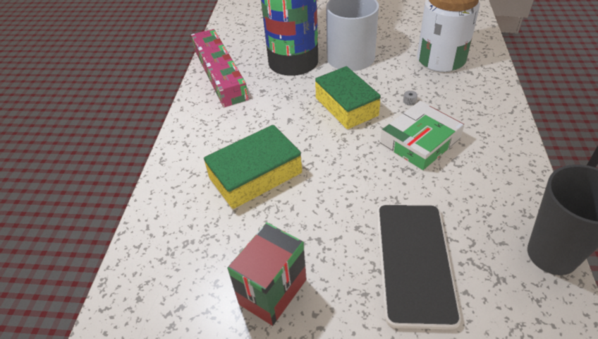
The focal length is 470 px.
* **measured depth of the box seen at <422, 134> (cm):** 62.7
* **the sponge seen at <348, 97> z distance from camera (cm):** 67.3
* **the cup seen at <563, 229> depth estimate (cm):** 44.9
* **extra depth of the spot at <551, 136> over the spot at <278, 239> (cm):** 128.1
